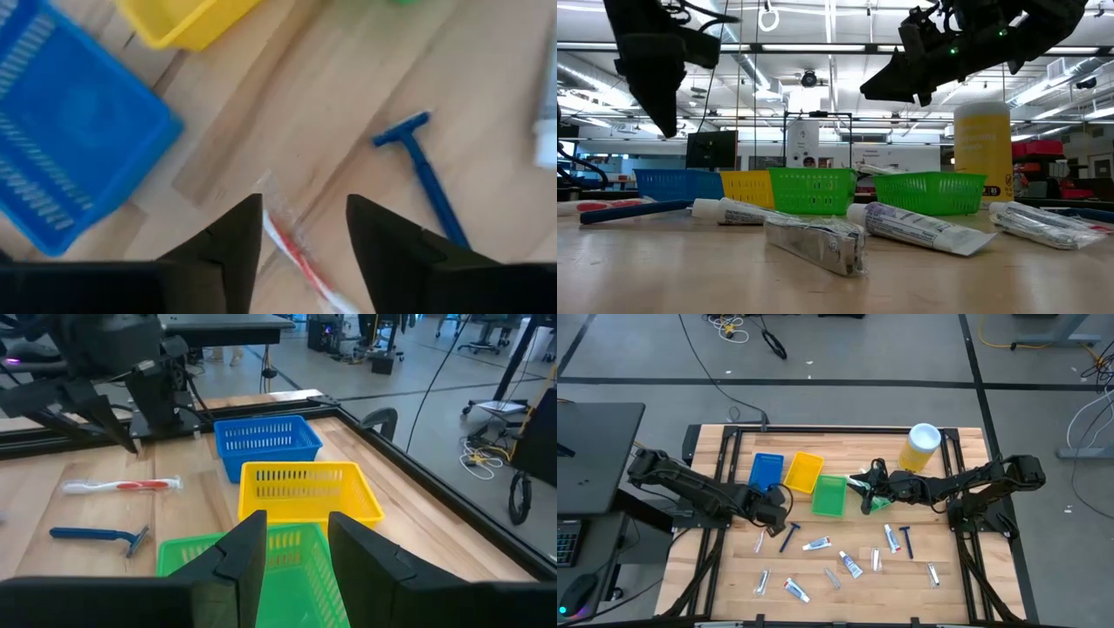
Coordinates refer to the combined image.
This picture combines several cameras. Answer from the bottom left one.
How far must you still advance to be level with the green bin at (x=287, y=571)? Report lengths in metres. Approximately 0.147 m
